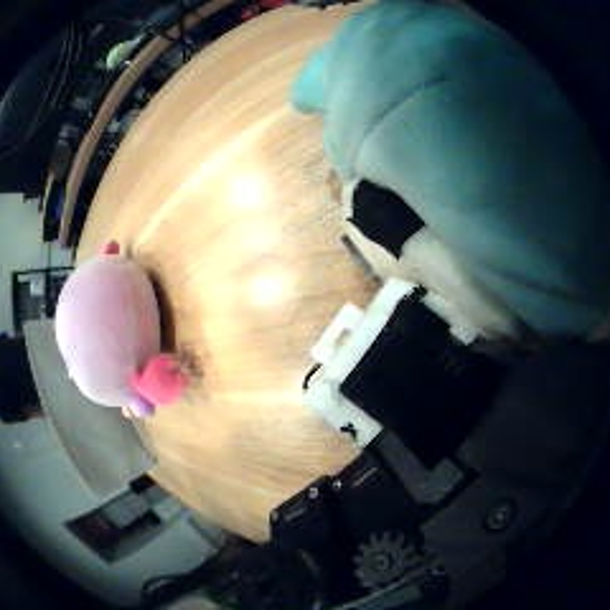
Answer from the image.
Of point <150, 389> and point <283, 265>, point <283, 265> is lower.
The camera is 8.9 centimetres above the tabletop.
